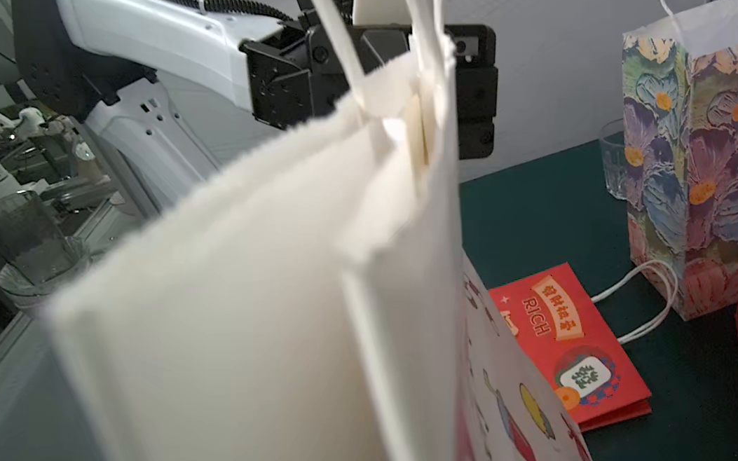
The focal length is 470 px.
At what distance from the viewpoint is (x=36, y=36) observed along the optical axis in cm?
45.2

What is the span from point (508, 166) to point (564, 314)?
386 millimetres

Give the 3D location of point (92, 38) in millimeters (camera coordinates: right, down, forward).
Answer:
(-225, -150, 441)

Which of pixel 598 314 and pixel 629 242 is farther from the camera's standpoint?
pixel 629 242

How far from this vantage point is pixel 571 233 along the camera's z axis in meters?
0.637

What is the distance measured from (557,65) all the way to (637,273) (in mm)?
384

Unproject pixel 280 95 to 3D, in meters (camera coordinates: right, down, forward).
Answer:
(-0.063, -0.096, 0.375)

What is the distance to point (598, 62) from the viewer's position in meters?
0.757

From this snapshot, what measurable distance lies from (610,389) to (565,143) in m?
0.517

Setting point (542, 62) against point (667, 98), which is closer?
point (667, 98)

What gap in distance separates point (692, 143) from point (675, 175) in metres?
0.054

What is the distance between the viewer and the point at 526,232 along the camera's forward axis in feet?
2.207

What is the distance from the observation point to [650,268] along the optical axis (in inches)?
19.91

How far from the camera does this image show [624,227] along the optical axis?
61.3cm

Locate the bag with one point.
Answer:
[270,361]

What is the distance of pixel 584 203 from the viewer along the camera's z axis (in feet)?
2.234

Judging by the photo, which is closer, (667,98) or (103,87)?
(667,98)

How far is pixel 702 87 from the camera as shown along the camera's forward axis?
0.341 metres
